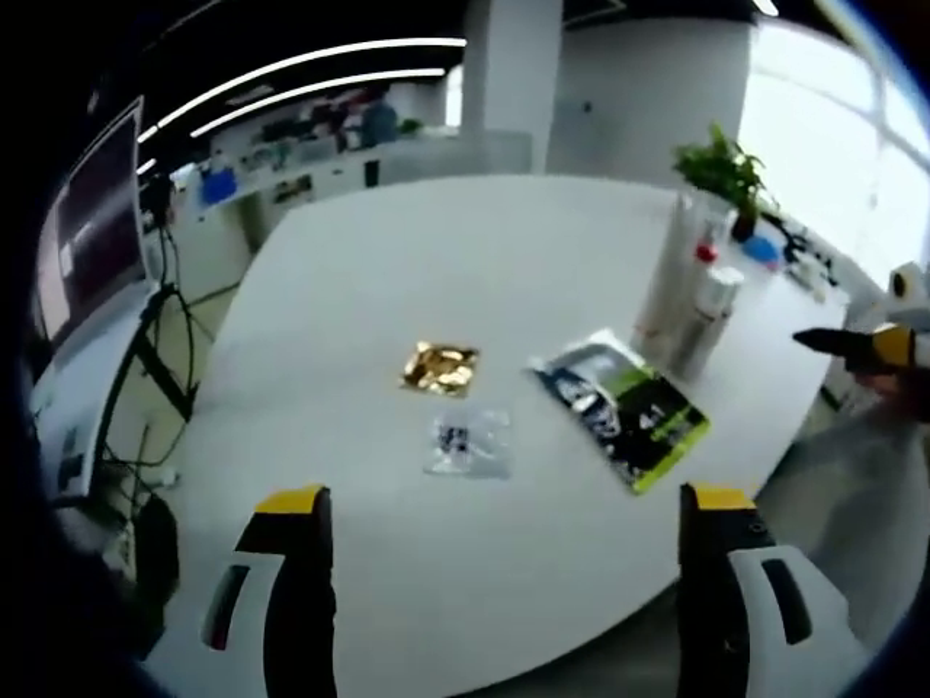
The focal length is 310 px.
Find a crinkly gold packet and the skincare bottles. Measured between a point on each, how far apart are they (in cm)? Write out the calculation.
Crinkly gold packet: pixel (441, 367), depth ≈ 29.1 cm
Skincare bottles: pixel (695, 298), depth ≈ 24.6 cm
Offset across the image ≈ 25.1 cm
Depth offset = 29.1 - 24.6 = 4.5 cm
Straight-line distance = √(offset across the image² + depth offset²) = √(25.1² + 4.5²) = 25.5 cm
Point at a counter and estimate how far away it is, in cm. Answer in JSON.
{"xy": [480, 277], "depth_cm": 41.7}
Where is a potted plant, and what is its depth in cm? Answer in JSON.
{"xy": [722, 172], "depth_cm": 64.5}
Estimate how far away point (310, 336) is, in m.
0.32
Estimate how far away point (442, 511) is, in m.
0.19
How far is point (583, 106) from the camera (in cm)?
223.7
